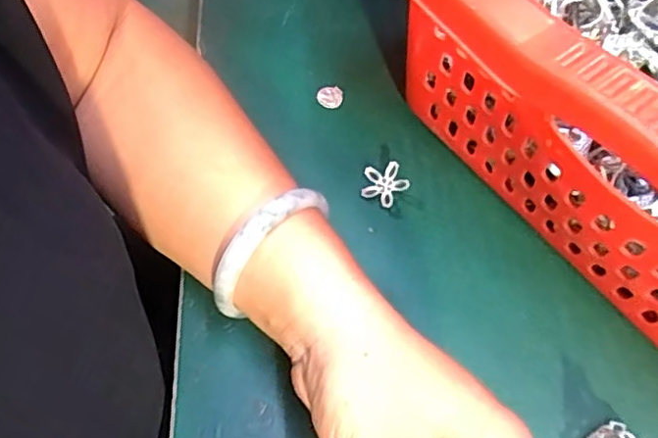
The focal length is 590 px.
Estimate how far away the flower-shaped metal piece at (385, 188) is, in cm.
33.1
